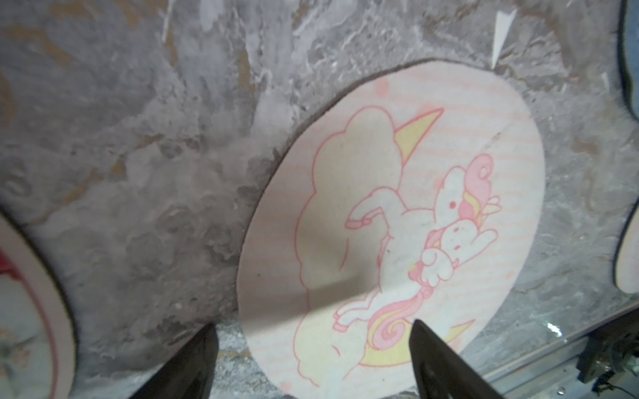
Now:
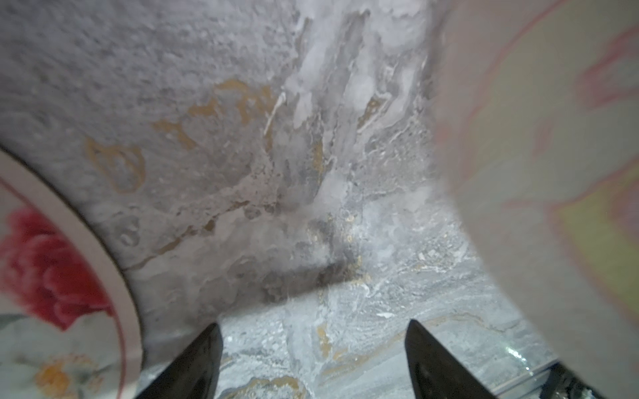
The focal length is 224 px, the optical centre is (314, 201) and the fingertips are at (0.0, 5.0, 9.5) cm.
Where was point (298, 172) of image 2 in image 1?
[222, 94]
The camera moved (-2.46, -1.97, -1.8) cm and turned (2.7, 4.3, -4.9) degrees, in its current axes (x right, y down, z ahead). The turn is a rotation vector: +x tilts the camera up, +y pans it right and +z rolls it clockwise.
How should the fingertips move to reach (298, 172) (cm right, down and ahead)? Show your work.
Same point in image 1: (222, 94)
Lens distortion: small
With the camera's turn undone = (222, 94) rotated by (-2.7, -4.3, 4.9) degrees = (213, 95)
Disparity in x = 213 - 298 = -85 px
Pixels from centre = 213 - 314 = -101 px
Depth = (focal length * move right - pixels from centre * move ahead) / disparity = (224 * (-2.46) - (-101) * (-1.8)) / (-85) = (-551.04 - 181.8) / (-85) = -732.84 / (-85) = 8.6 cm
Right of the camera = (x - centre x) * depth / focal length = (298 - 314) * 8.6 / 224 = -0.6 cm
Down from the camera = (y - centre y) * depth / focal length = (172 - 201) * 8.6 / 224 = -1.1 cm
Offset = (right, down, depth) - fingertips = (-0.6, -1.1, 8.6) - (0.0, 5.0, 9.5) = (-0.6, -6.1, -0.9) cm
If I closed now, would that point be between the fingertips? no
